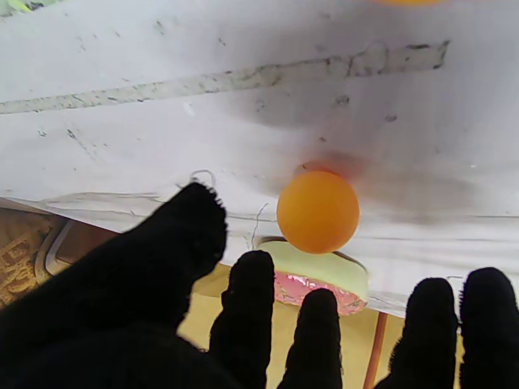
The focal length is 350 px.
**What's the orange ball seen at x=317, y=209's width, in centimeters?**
My estimate is 3.9 centimeters.

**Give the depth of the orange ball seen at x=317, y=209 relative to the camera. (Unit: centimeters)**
Maybe 15.6 centimeters.

